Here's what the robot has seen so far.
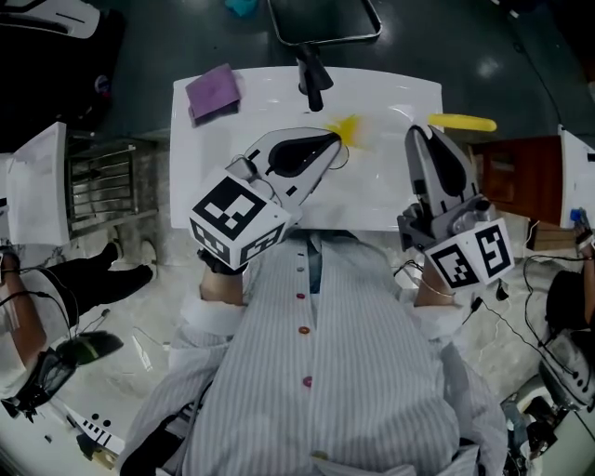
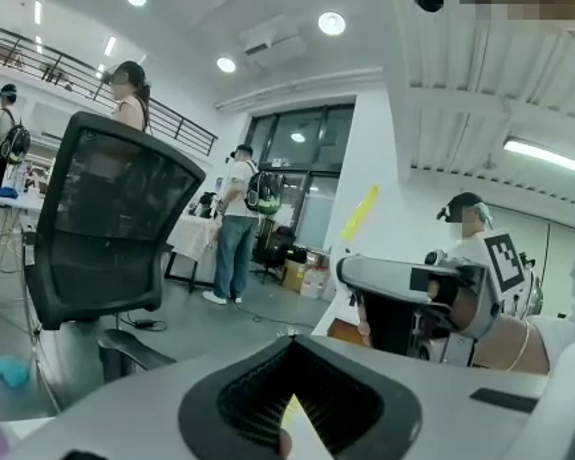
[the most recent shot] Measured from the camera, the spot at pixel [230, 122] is 6.03 m away.
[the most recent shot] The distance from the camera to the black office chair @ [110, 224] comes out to 0.50 m.
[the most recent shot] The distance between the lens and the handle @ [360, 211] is 0.20 m.
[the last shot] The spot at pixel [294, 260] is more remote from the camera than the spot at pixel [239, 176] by 1.61 m.
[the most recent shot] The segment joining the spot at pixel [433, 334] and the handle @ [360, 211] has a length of 0.14 m.
